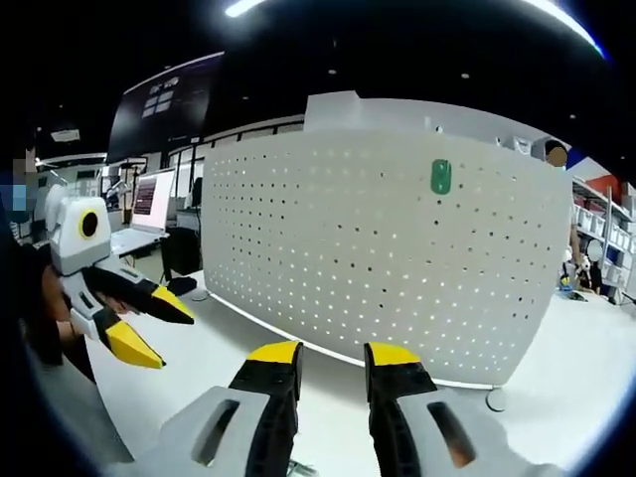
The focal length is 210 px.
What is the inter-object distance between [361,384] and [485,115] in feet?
10.07

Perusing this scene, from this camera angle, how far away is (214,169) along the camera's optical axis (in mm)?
400

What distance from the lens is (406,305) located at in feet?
0.88

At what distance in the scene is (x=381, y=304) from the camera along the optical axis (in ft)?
0.94

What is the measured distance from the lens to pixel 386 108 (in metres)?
2.25

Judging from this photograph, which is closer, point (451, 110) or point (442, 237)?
point (442, 237)

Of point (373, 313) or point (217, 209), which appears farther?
point (217, 209)

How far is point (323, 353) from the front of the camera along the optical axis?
13.41 inches

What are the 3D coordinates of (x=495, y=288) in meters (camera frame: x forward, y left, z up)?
(0.209, -0.221, -0.060)

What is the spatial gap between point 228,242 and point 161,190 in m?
0.48

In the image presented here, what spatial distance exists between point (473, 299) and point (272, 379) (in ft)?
0.88

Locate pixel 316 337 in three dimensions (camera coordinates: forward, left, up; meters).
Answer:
(0.346, 0.022, -0.167)

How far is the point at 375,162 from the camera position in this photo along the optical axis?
0.840ft

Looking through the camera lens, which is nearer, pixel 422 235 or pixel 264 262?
pixel 422 235

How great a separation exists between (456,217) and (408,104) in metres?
2.73

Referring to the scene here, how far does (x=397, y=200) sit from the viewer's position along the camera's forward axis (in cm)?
25.2

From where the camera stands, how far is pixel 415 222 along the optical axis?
24.7 centimetres
